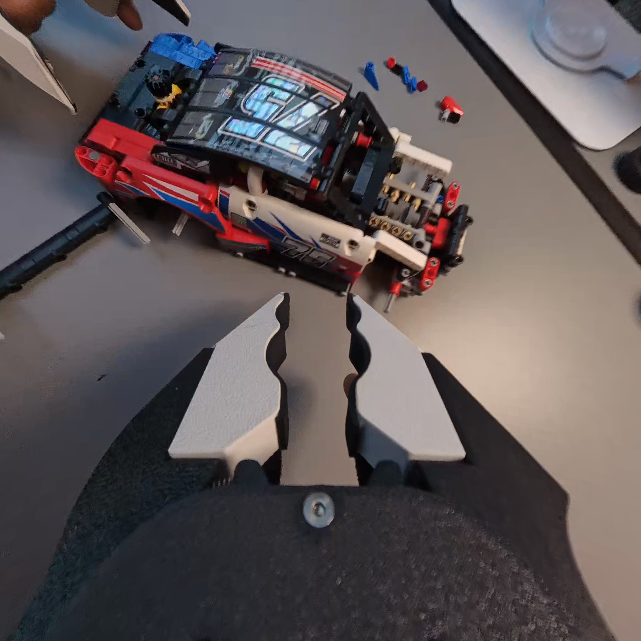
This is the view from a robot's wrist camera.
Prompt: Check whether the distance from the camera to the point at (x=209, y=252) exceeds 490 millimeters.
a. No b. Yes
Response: a

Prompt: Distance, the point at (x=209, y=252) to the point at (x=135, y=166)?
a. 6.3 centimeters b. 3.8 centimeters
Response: a

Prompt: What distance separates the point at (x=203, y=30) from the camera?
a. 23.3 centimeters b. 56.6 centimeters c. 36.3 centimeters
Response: a

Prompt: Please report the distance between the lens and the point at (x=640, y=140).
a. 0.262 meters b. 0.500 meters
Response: a

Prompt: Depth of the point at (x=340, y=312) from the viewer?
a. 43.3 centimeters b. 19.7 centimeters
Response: b

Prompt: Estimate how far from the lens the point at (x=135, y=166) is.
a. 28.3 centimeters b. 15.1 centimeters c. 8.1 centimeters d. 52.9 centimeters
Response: b

